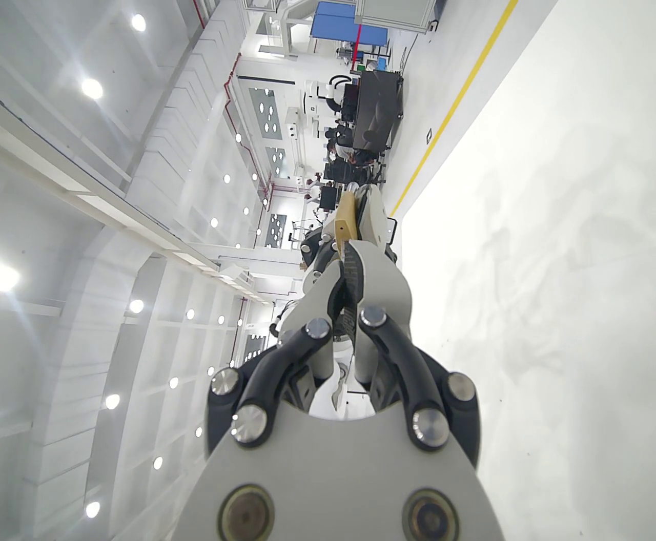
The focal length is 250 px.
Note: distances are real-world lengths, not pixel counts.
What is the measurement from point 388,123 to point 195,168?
11.265ft

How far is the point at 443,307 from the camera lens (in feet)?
1.462

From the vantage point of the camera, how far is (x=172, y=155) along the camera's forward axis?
382.5cm

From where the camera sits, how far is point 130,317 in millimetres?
3510

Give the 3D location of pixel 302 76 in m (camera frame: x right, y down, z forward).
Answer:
(-0.657, -4.090, 5.329)

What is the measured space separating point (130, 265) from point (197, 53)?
12.388ft

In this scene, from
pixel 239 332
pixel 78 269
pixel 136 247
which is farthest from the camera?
pixel 239 332

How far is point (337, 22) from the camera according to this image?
16.667 feet

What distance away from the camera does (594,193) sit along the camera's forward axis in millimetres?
195

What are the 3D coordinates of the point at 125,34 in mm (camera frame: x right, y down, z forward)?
(-2851, -3074, 2933)

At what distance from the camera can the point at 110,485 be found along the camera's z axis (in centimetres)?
292.8

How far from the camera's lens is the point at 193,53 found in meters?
3.976

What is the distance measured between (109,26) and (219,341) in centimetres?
611.4

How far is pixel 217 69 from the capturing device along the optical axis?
14.449 feet

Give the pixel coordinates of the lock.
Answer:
(343, 220)

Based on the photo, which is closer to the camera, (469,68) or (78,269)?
(469,68)

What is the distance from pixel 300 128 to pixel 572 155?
6.954 metres

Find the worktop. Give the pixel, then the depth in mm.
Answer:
(538, 205), 255 mm

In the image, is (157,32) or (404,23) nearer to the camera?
(404,23)
